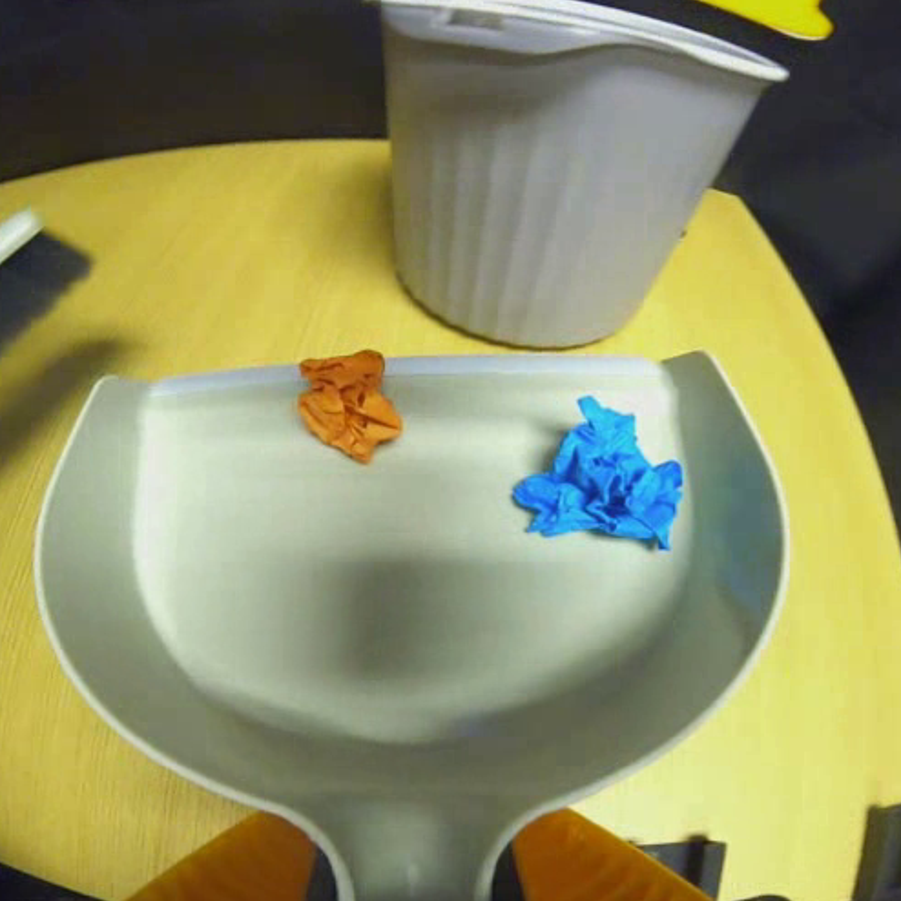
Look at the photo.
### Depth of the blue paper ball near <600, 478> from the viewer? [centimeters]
approximately 17.0 cm

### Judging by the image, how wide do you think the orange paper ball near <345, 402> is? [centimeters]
approximately 2.8 cm

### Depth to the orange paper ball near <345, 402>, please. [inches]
approximately 7.1 in

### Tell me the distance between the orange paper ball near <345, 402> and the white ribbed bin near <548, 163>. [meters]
approximately 0.156 m

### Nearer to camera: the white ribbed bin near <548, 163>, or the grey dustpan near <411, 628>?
the grey dustpan

